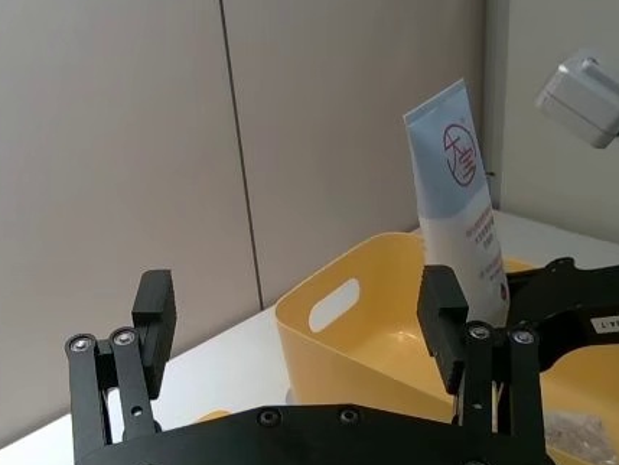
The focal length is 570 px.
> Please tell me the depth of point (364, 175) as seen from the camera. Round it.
0.80 meters.
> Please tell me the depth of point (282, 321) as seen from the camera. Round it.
0.51 meters.
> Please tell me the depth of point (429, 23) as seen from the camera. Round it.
0.80 meters.
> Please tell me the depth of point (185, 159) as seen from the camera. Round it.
0.58 meters.
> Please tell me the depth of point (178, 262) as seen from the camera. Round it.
0.61 meters.
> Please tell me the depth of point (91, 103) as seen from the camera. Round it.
0.49 meters.
